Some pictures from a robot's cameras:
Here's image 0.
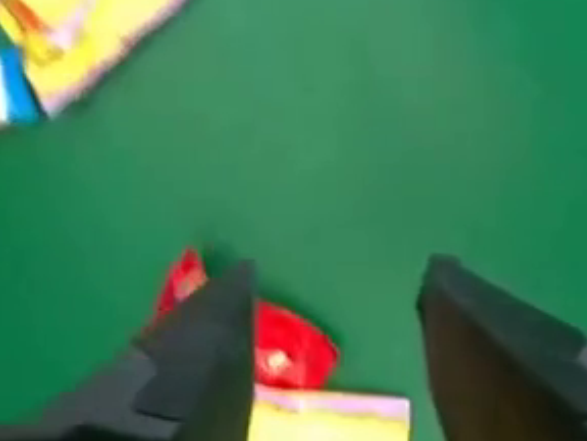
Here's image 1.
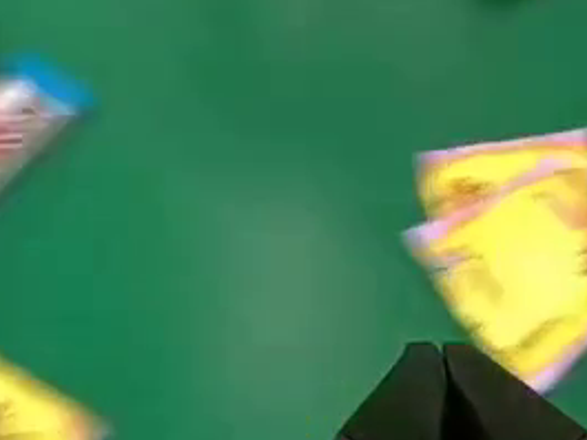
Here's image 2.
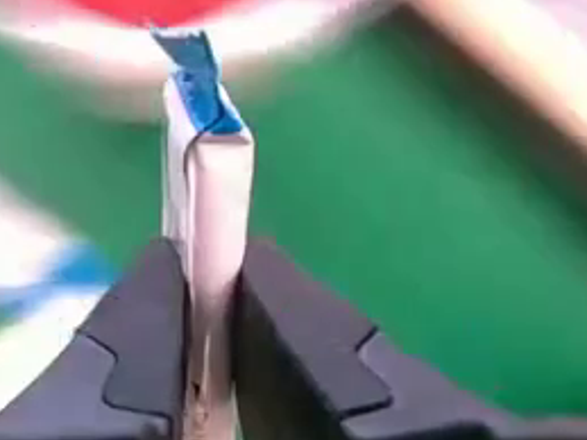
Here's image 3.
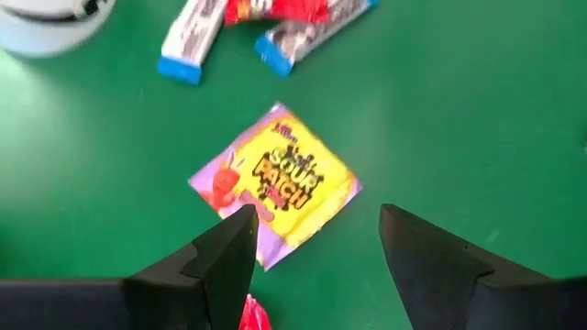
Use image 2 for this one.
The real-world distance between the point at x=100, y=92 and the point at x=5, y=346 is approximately 11 cm.
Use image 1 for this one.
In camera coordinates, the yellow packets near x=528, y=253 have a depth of 29 cm.
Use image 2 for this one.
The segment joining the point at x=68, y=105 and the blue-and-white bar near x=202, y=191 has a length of 23 cm.
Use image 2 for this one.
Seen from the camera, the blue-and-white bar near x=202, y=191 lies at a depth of 9 cm.
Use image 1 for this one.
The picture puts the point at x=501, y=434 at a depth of 7 cm.
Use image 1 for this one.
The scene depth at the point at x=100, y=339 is 28 cm.
